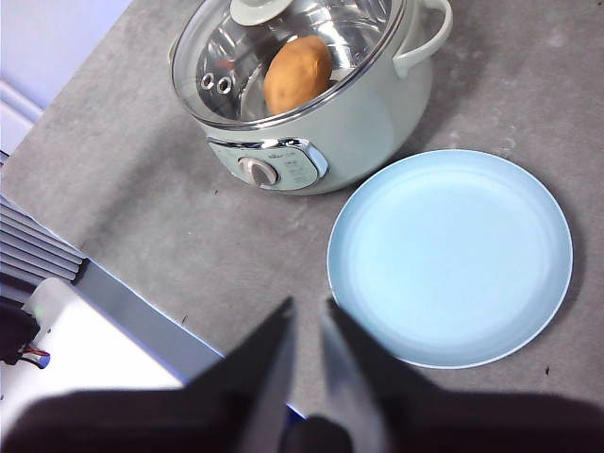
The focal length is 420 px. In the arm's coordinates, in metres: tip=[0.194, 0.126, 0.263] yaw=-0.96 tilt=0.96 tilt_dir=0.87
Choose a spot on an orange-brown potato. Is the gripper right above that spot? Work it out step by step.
Orange-brown potato: pixel (297, 75)
Going straight down, the gripper lands at: (416, 413)
Error right in the picture ≈ -0.062 m
Error up in the picture ≈ 0.293 m
Picture right, in the arm's axes = (cos(yaw), sin(yaw)) = (cos(-0.96), sin(-0.96)) = (0.574, -0.819)
Picture up, in the arm's axes = (-sin(yaw), cos(yaw)) = (0.819, 0.574)
Move = error right · picture right + error up · picture up = -0.062 · (0.574, -0.819) + 0.293 · (0.819, 0.574) = (0.204, 0.219) m
Target = tip + move = (0.194, 0.126) + (0.204, 0.219) = (0.398, 0.345) m
Distance to move = √(0.204² + 0.219²) = 0.299 m
Lined up (within 0.02 m)? 0.299 ≥ 0.02, so no
